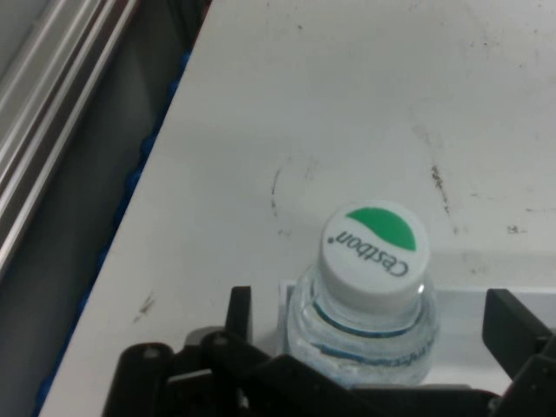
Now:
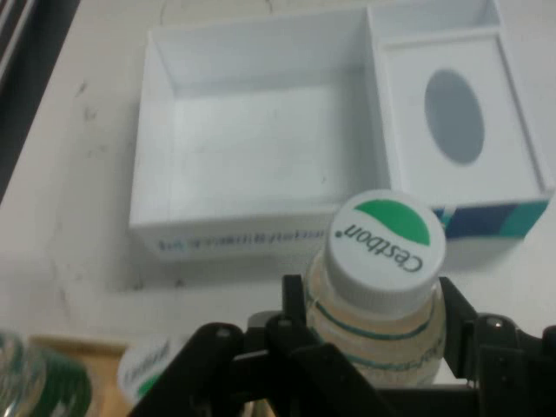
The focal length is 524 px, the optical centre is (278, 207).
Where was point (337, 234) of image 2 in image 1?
moved
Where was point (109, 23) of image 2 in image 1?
[194, 199]
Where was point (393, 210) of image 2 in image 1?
moved
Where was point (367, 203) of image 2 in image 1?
moved
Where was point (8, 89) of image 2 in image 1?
[34, 228]
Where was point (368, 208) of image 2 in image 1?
moved
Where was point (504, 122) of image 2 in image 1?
out of view
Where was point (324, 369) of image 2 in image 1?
on the gripper
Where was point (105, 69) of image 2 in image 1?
[184, 281]
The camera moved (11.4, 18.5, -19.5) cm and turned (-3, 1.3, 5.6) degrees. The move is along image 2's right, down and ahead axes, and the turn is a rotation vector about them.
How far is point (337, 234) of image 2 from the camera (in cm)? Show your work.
Same point in image 1: it moved, so can't triangulate
Depth ≈ 14.7 cm
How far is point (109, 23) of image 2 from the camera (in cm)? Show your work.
Same point in image 1: (194, 199)
Lens distortion: small
With the camera's turn undone = (194, 199) rotated by (3, -1.3, -5.6) degrees = (180, 180)
Shift in y = 180 - 23 = 157 px
Pixels from centre = 180 - 207 = -27 px
Depth = (focal length * move down - pixels from centre * move ahead) / shift = (524 * 18.5 - (-27) * (-19.5)) / 157 = (9694 - 526.5) / 157 = 9167.5 / 157 = 58.4 cm
